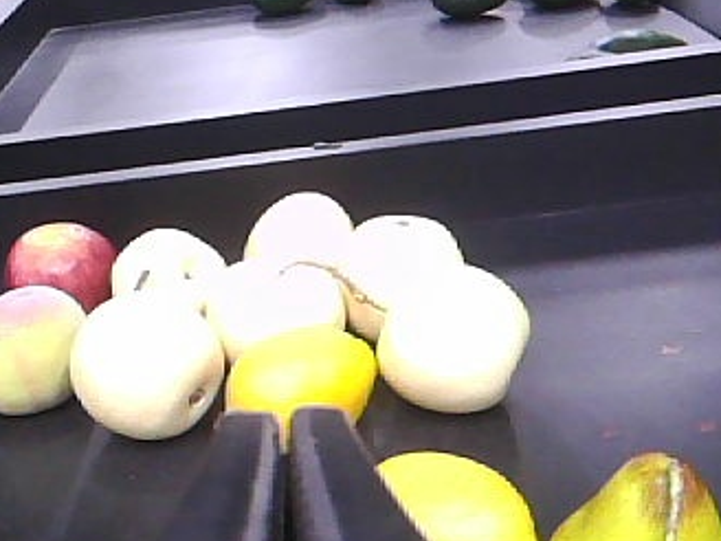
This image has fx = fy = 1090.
distance the spot at pixel (651, 284) and the spot at pixel (460, 412)
[inches] A rough figure will do. Return JSON.
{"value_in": 7}
Could you estimate how far the spot at pixel (146, 128) is from the camera? [inches] A rough figure will do. Return JSON.
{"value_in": 35}
Could you check which is nearer to the camera, the spot at pixel (258, 429) or the spot at pixel (541, 152)? Return JSON.
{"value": "spot at pixel (258, 429)"}
Report the depth value at the spot at pixel (651, 284). [inches] A rough figure will do. Return JSON.
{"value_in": 28}
Check whether the distance from the camera to the spot at pixel (530, 251) exceeds 71 inches. Return JSON.
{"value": false}
Depth-wise, the spot at pixel (86, 148) or the spot at pixel (460, 412): which comes first? Return JSON.
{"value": "spot at pixel (460, 412)"}
